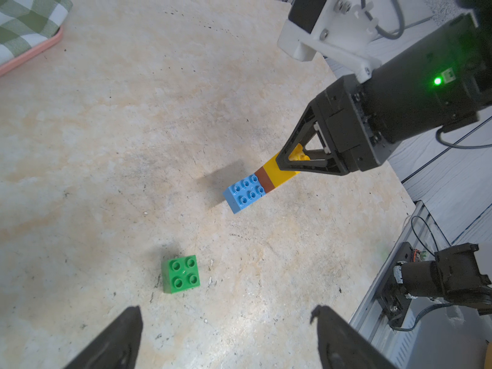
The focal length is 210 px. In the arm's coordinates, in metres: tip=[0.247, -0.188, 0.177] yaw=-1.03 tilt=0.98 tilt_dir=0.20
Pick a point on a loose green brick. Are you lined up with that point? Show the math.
Loose green brick: pixel (180, 274)
Going straight down, the gripper lands at: (157, 302)
Error right in the picture ≈ 0.013 m
Error up in the picture ≈ 0.026 m
Picture right, in the arm's axes = (cos(yaw), sin(yaw)) = (cos(-1.03), sin(-1.03)) = (0.515, -0.857)
Picture up, in the arm's axes = (-sin(yaw), cos(yaw)) = (0.857, 0.515)
Move = error right · picture right + error up · picture up = 0.013 · (0.515, -0.857) + 0.026 · (0.857, 0.515) = (0.029, 0.002) m
New position = tip + move = (0.247, -0.188) + (0.029, 0.002) = (0.276, -0.186) m
Distance to move = √(0.029² + 0.002²) = 0.029 m
Lined up (within 0.02 m)? 0.029 ≥ 0.02, so no
